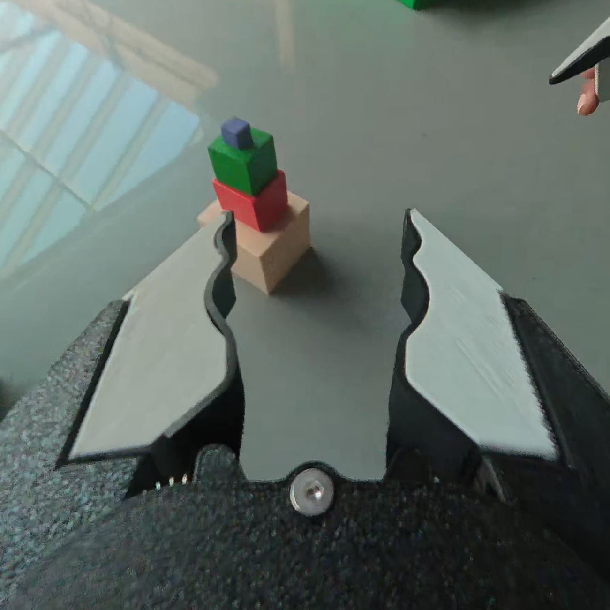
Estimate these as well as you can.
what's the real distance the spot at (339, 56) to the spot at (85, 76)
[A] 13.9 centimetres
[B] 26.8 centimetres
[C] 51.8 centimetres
B
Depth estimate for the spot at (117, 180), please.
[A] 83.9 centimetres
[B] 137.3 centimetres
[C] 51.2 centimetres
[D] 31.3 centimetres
D
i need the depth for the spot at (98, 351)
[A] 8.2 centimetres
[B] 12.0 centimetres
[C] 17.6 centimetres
A
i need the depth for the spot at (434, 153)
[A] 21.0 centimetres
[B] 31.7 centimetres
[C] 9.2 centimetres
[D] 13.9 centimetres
B
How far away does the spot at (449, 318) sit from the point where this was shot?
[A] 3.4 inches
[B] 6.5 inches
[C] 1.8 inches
A
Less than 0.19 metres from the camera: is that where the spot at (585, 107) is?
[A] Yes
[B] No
B
